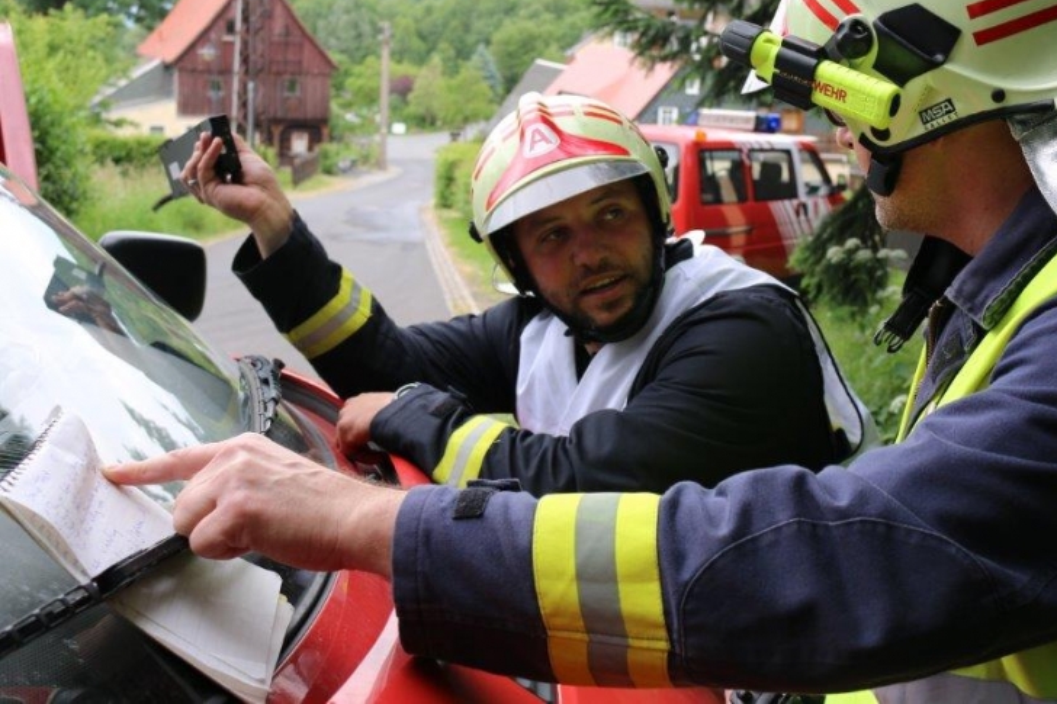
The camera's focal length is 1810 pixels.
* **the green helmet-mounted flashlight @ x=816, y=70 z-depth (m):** 1.49
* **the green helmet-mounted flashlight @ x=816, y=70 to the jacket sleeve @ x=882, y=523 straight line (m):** 0.43
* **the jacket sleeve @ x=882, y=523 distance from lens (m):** 1.23
